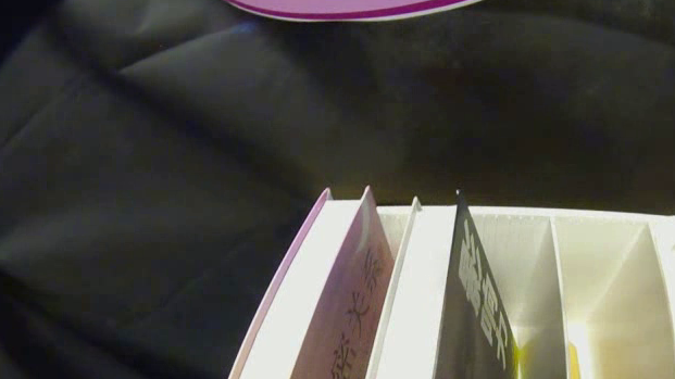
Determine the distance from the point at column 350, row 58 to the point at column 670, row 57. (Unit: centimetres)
26.3 centimeters
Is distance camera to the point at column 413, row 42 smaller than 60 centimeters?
yes
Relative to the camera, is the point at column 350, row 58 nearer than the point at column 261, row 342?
no
